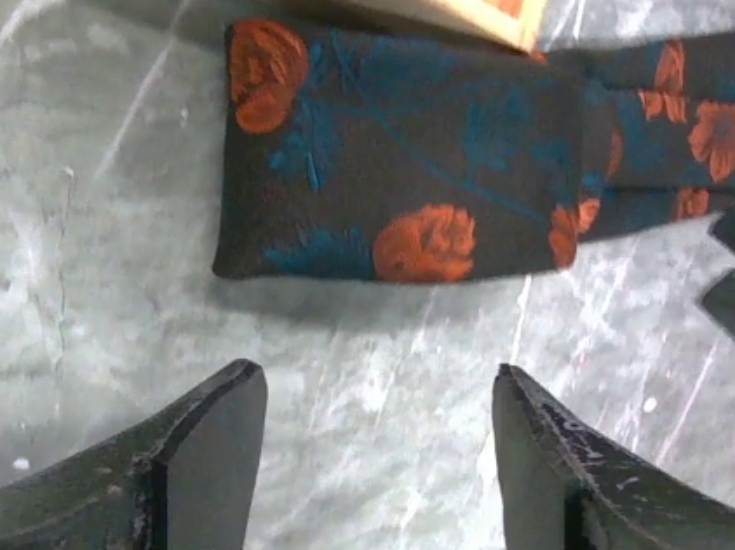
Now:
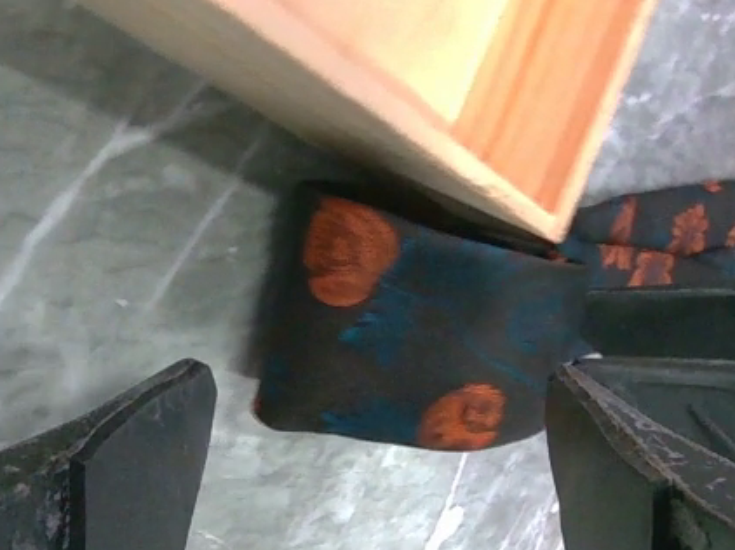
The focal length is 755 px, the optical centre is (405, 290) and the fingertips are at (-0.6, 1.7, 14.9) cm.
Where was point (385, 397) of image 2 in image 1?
[327, 226]
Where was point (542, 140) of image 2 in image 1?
out of view
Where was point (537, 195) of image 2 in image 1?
[499, 1]
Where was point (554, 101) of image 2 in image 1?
out of view
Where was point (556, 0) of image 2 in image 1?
out of view
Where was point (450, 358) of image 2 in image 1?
[396, 176]
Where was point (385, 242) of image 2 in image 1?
[294, 51]
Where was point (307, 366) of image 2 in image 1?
[248, 207]
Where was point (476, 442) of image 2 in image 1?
[450, 274]
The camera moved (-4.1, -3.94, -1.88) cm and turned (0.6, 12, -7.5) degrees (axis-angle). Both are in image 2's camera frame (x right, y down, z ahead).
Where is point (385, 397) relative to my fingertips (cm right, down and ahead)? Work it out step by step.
Match in image 1: (327, 226)
Lens distortion: small
Corrected for the turn = (327, 226) rotated by (-0.6, -12, 7.5) degrees = (171, 211)
Disparity in x = 171 - 385 = -214 px
Pixels from centre = 171 - 405 = -234 px
Depth = (focal length * move right - pixels from centre * move ahead) / disparity = (755 * (-4.1) - (-234) * (-1.88)) / (-214) = (-3095.5 - 439.92) / (-214) = -3535.42 / (-214) = 16.5 cm
Right of the camera = (x - centre x) * depth / focal length = (385 - 405) * 16.5 / 755 = -0.4 cm
Down from the camera = (y - centre y) * depth / focal length = (397 - 290) * 16.5 / 755 = 2.3 cm
Offset = (right, down, depth) - fingertips = (-0.4, 2.3, 16.5) - (-0.6, 1.7, 14.9) = (0.2, 0.6, 1.6) cm
Between the fingers? maybe
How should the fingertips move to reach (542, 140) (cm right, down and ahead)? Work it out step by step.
Match in image 1: out of view, so can't triangulate
Depth by eye ≈ 20.2 cm
Right of the camera = (x - centre x) * depth / focal length = (542 - 405) * 20.2 / 755 = 3.7 cm
Down from the camera = (y - centre y) * depth / focal length = (140 - 290) * 20.2 / 755 = -4.0 cm
Offset = (right, down, depth) - fingertips = (3.7, -4.0, 20.2) - (-0.6, 1.7, 14.9) = (4.3, -5.7, 5.3) cm
Between the fingers? no
